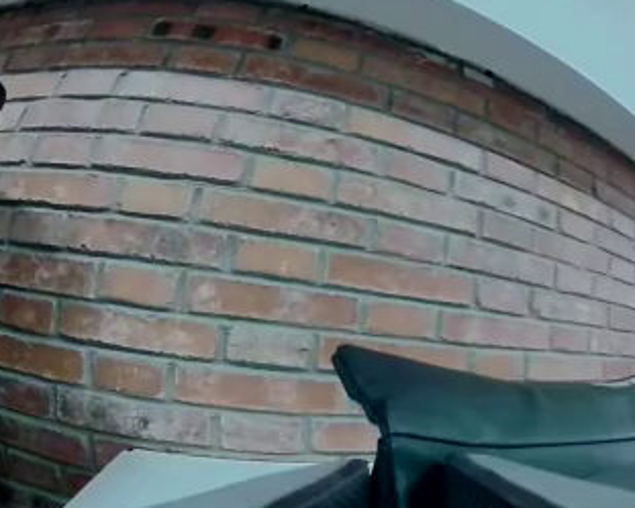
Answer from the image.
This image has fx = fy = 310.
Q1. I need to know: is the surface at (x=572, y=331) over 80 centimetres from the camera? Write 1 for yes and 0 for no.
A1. 0

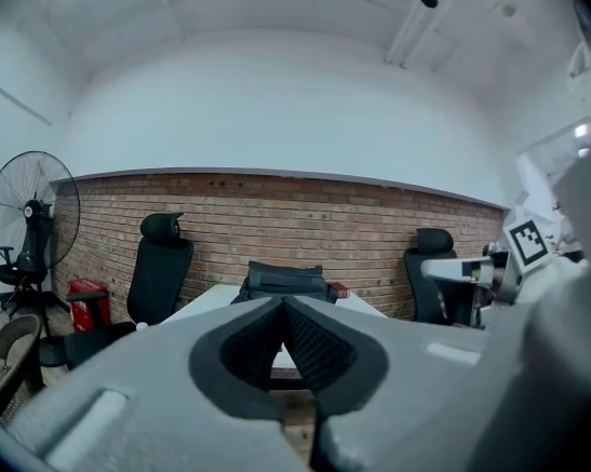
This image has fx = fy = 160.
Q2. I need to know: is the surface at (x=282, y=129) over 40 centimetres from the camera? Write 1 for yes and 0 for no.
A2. 1

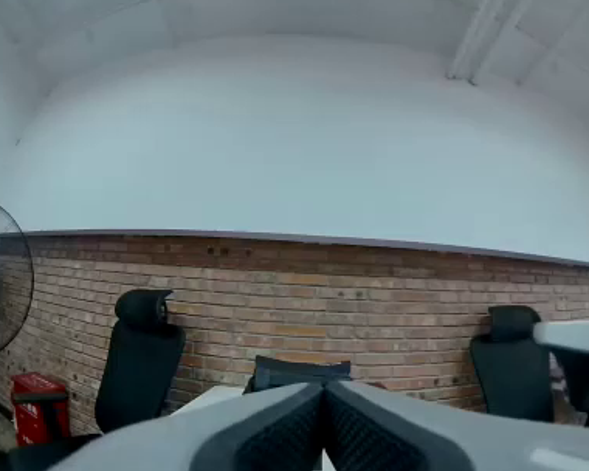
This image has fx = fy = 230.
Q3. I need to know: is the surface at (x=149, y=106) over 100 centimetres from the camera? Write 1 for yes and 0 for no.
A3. 1

